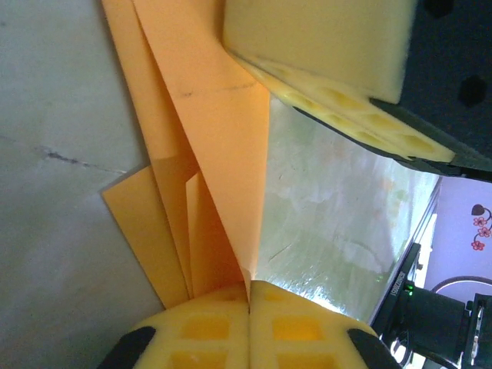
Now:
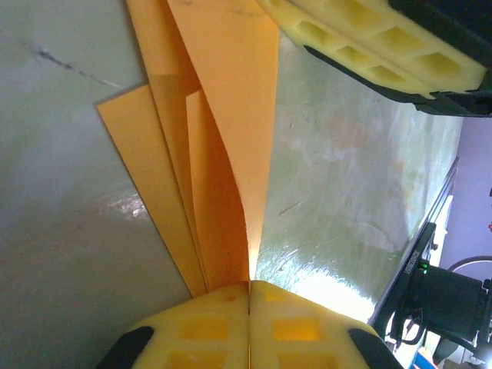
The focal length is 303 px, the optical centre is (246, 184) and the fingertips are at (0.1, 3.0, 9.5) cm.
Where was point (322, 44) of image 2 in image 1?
[310, 108]
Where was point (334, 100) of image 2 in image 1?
[321, 147]
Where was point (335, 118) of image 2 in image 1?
[322, 163]
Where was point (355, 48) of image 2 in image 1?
[340, 118]
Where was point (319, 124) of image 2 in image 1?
[307, 171]
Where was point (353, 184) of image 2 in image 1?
[339, 219]
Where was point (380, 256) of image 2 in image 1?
[368, 279]
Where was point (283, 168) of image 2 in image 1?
[273, 217]
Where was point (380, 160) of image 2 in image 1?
[365, 193]
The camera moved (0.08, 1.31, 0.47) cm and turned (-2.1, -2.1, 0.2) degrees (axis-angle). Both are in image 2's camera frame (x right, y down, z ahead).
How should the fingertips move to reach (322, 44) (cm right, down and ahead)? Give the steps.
In image 1: (310, 108)
Lens distortion: small
Without the rotation = (310, 108) rotated by (2.1, 2.1, -0.2) degrees = (322, 95)
Parallax in y = 95 − 44 = 51 px
Pixels from centre = 95 − 184 = -89 px
Depth = (focal length × move down − pixels from centre × move ahead) / parallax = (303 × 1.31 − (-89) × 0.47) / 51 = (396.93 − (-41.83)) / 51 = 438.76 / 51 = 8.6 cm
Right of the camera = (x − centre x) × depth / focal length = (322 − 246) × 8.6 / 303 = 2.2 cm
Down from the camera = (y − centre y) × depth / focal length = (44 − 184) × 8.6 / 303 = -4.0 cm
Offset = (right, down, depth) − fingertips = (2.2, -4.0, 8.6) − (0.1, 3.0, 9.5) = (2.1, -7.0, -0.9) cm
Between the fingers? no
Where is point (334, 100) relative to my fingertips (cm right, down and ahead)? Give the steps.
In image 1: (321, 147)
Lens distortion: small
Without the rotation = (321, 147) rotated by (2.1, 2.1, -0.2) degrees = (333, 135)
Parallax in y = 135 − 100 = 35 px
Pixels from centre = 135 − 184 = -49 px
Depth = (focal length × move down − pixels from centre × move ahead) / parallax = (303 × 1.31 − (-49) × 0.47) / 35 = (396.93 − (-23.03)) / 35 = 419.96 / 35 = 12.0 cm
Right of the camera = (x − centre x) × depth / focal length = (334 − 246) × 12.0 / 303 = 3.5 cm
Down from the camera = (y − centre y) × depth / focal length = (100 − 184) × 12.0 / 303 = -3.3 cm
Offset = (right, down, depth) − fingertips = (3.5, -3.3, 12.0) − (0.1, 3.0, 9.5) = (3.4, -6.3, 2.5) cm
Between the fingers? no
